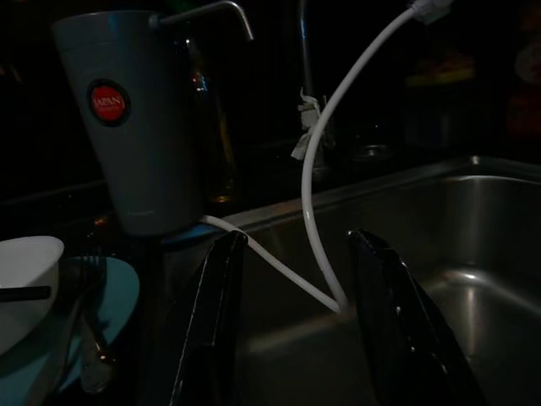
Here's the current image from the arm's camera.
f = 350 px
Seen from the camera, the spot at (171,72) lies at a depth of 37.3 centimeters.
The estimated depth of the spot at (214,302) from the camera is 7.3 centimeters.
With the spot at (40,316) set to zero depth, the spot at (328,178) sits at 26.6 centimeters.
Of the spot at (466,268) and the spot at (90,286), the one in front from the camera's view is the spot at (90,286).
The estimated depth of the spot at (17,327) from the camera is 22.9 centimeters.
